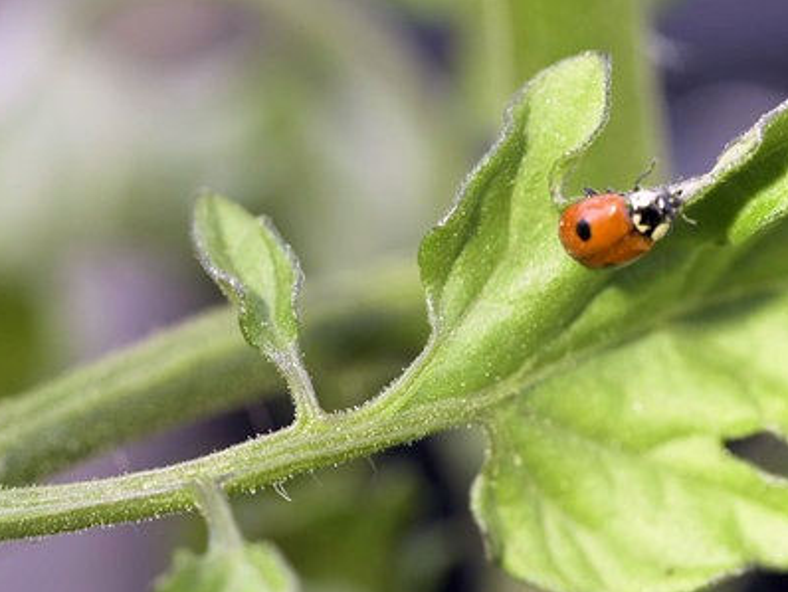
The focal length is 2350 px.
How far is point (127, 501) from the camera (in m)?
0.09
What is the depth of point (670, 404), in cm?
9.9
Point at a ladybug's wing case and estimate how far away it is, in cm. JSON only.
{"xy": [602, 232], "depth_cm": 9.4}
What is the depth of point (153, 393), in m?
0.11
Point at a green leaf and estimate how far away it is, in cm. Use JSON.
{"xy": [258, 288], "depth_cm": 9.5}
